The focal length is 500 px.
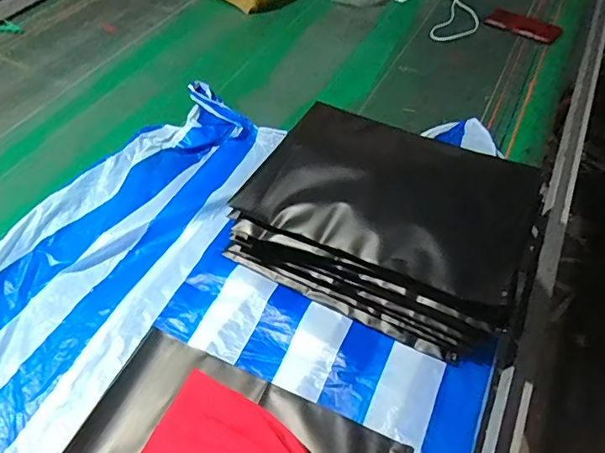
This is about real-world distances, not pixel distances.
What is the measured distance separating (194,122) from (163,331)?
37.9 cm

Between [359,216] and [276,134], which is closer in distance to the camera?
[359,216]

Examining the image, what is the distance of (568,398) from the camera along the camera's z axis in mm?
1498

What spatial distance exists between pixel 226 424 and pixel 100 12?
993 millimetres

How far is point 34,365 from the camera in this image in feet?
1.975

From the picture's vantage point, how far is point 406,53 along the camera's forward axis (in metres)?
1.050

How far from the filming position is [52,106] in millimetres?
937

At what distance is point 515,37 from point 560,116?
24.6cm

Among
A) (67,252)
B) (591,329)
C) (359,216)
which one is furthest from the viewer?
(591,329)

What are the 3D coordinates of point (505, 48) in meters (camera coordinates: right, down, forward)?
(0.449, -0.395, 1.098)

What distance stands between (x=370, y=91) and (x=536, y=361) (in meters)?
1.086

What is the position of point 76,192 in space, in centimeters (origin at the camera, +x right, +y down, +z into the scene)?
(-33.4, -5.0, 73.3)

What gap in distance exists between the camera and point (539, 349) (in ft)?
5.205

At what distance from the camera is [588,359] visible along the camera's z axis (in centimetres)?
157.6

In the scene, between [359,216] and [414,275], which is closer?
[414,275]

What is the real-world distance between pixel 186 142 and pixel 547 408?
4.297 ft

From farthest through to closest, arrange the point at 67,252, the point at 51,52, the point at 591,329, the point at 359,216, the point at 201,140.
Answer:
the point at 591,329 > the point at 51,52 > the point at 201,140 > the point at 67,252 > the point at 359,216

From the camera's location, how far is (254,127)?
2.820 ft

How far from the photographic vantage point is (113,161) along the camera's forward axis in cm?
77.5

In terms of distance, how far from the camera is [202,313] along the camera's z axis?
660 mm

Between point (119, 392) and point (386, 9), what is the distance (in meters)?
1.001

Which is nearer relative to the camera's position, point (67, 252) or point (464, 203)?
point (464, 203)

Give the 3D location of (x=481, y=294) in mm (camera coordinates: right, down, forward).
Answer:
(188, 71, 520)
